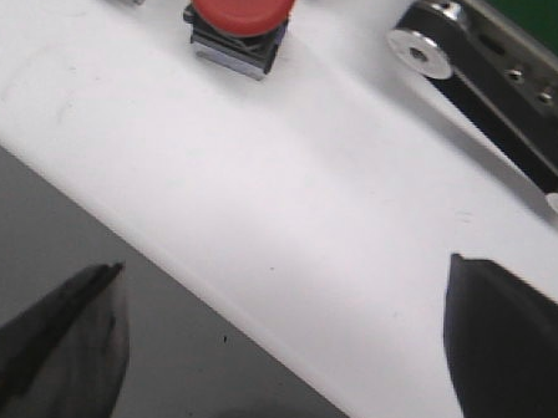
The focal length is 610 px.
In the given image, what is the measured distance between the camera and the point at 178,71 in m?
0.274

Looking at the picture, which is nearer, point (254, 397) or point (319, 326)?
point (319, 326)

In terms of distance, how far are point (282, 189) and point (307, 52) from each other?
2.56 inches

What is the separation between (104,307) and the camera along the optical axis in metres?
0.102

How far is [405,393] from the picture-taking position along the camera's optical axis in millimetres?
280

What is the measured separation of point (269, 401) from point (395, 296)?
0.757 m

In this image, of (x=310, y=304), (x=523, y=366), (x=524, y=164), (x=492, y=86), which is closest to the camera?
(x=523, y=366)

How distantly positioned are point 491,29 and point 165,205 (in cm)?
15.3

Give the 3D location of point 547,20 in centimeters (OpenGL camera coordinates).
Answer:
(9.7, 6.8, -21.7)

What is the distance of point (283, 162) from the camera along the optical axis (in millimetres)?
277

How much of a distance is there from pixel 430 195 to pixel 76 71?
0.170 m

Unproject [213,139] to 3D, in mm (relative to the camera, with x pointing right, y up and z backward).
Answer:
(-30, 31, -275)

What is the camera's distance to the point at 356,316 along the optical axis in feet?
0.913

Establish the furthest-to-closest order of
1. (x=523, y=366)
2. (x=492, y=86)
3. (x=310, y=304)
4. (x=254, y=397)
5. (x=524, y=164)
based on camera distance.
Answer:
(x=254, y=397) > (x=310, y=304) > (x=524, y=164) > (x=492, y=86) > (x=523, y=366)

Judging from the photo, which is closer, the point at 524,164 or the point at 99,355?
the point at 99,355

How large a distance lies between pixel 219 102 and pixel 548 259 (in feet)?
0.552

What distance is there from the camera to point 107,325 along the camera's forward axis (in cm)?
10.4

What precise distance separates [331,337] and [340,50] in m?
0.131

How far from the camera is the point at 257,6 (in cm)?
20.4

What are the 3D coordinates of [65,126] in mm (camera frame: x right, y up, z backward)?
(-94, 37, -269)

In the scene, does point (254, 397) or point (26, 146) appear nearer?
point (26, 146)

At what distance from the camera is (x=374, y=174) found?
0.280 metres

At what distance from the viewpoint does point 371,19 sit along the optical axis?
0.926 feet
